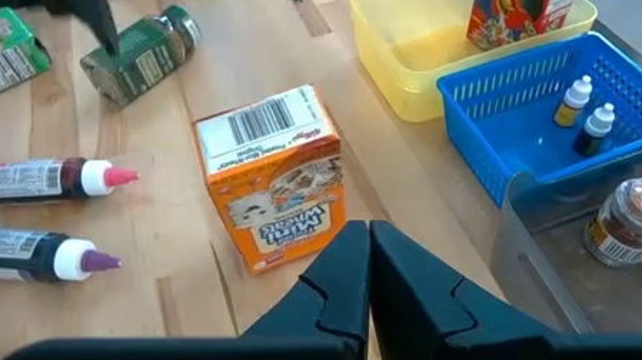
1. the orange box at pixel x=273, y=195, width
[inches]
2.8 inches
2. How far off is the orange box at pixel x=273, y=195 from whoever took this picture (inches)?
10.0 inches
